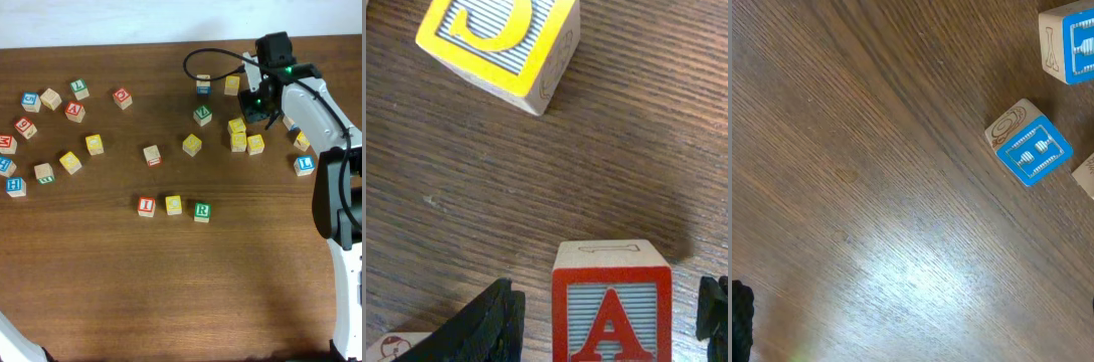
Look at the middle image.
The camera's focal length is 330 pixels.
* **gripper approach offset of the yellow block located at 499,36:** 1.8 centimetres
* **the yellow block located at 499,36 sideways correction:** 2.3 centimetres to the left
